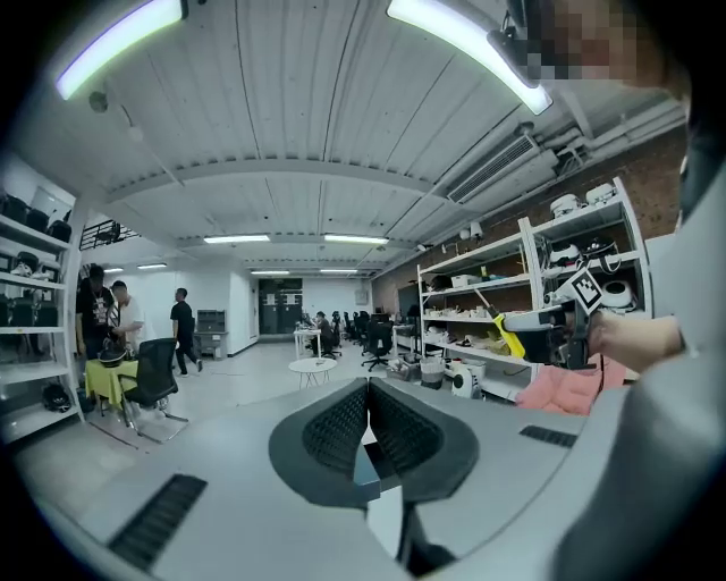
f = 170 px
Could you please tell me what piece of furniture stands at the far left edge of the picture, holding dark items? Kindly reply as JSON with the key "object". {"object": "shelving unit"}
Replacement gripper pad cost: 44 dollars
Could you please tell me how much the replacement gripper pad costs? 44 dollars
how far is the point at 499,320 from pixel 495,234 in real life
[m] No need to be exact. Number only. 2.8
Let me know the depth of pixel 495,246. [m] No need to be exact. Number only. 1.7
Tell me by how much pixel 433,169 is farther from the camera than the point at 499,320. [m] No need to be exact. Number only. 1.6
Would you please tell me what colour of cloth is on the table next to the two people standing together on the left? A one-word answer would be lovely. Yellow
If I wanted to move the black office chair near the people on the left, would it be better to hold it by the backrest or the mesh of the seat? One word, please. Backrest
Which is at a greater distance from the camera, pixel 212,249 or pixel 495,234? pixel 212,249
